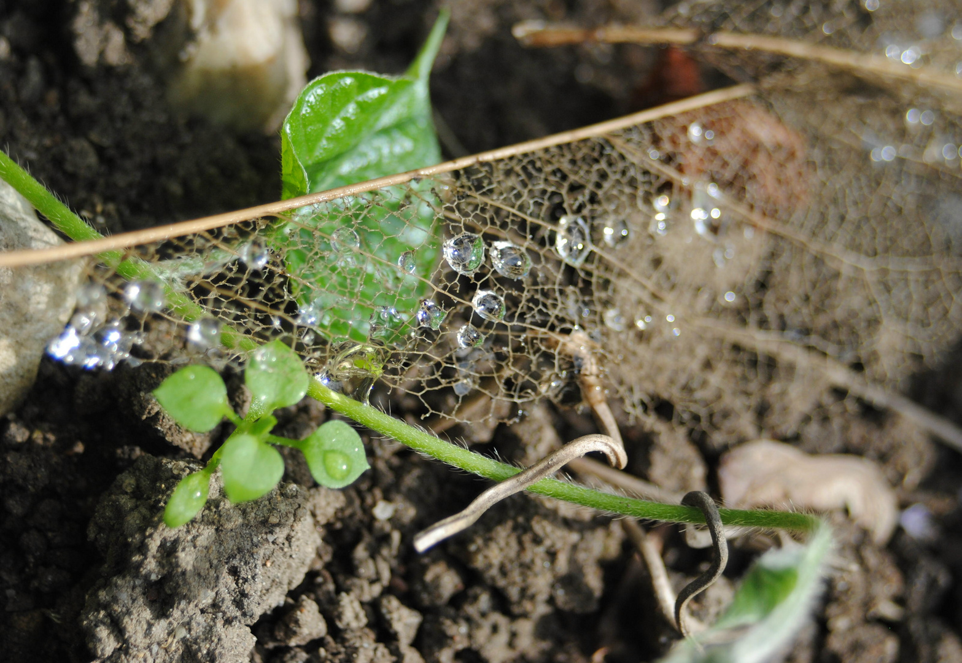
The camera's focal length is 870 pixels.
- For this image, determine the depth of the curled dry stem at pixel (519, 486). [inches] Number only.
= 3.0
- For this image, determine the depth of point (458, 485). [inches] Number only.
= 3.5
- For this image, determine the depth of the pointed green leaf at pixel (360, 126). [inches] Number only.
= 3.5
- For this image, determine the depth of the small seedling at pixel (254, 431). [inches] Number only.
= 2.8
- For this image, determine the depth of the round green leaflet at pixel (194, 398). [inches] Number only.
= 2.6
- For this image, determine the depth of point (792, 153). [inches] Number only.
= 4.1
